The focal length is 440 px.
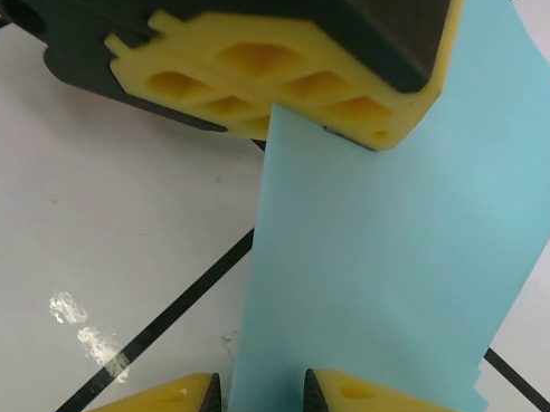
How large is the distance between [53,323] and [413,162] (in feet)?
0.345

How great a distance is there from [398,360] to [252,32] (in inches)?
3.65

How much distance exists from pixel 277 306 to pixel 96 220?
53mm

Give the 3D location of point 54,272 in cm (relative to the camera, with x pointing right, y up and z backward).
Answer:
(-5.5, -1.7, -10.5)

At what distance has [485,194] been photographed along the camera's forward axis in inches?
5.69

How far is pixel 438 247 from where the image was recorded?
5.06 inches

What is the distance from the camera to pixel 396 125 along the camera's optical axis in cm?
7.7

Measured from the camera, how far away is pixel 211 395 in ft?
0.266

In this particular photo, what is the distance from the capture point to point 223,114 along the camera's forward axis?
0.267 feet

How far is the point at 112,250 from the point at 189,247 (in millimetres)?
20

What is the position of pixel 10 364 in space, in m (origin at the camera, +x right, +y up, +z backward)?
(-0.060, -0.036, -0.094)

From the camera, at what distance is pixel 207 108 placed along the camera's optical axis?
80 millimetres

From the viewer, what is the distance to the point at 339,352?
0.106m

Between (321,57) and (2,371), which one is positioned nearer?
(321,57)

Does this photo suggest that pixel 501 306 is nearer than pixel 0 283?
No

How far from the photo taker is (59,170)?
11.7 centimetres

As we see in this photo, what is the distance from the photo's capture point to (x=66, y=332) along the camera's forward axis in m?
0.100

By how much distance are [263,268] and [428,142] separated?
2.76 inches

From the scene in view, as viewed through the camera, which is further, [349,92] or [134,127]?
[134,127]

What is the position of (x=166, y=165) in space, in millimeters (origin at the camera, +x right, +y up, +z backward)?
(-31, 11, -125)

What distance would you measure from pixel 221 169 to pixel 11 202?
56mm

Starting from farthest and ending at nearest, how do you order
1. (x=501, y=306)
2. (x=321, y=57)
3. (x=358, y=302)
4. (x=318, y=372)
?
1. (x=501, y=306)
2. (x=358, y=302)
3. (x=318, y=372)
4. (x=321, y=57)

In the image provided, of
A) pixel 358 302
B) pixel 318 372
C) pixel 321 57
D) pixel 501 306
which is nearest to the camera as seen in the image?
pixel 321 57
